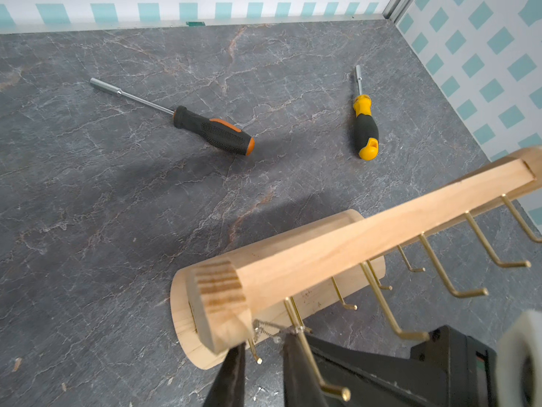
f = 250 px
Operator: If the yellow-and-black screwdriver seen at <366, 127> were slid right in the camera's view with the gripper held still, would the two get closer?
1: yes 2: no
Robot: 2
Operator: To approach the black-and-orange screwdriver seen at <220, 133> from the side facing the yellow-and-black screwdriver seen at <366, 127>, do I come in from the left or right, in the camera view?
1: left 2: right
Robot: 2
